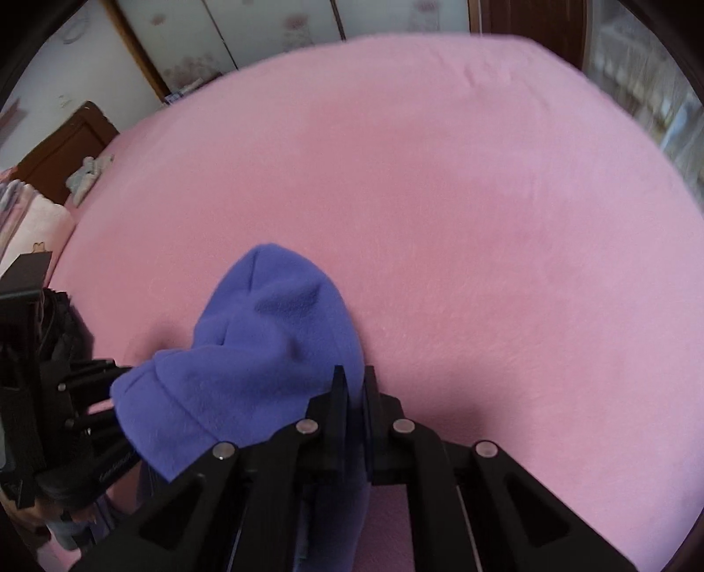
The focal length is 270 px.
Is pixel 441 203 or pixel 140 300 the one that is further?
pixel 140 300

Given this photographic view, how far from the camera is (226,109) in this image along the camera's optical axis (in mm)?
439

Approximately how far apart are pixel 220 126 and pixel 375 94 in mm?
296

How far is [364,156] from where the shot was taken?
0.762 ft

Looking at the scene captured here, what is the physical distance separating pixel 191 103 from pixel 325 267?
972 mm

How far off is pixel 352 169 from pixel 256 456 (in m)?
0.233

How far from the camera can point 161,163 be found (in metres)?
0.398

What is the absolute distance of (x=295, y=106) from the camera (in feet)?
1.109

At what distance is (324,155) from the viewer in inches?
9.76

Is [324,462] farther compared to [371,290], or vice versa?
[371,290]

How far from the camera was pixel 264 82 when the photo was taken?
0.472 meters

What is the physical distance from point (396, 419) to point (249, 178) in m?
0.284

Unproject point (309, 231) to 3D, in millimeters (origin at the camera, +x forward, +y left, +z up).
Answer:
(203, 34, 55)

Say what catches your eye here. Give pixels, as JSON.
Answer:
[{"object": "wooden headboard", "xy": [66, 149]}]

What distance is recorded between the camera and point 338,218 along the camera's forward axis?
0.202m

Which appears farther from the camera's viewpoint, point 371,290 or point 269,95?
point 269,95

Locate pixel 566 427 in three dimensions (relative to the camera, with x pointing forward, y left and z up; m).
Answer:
(0.104, -0.121, -0.072)

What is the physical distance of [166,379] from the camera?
0.110 metres
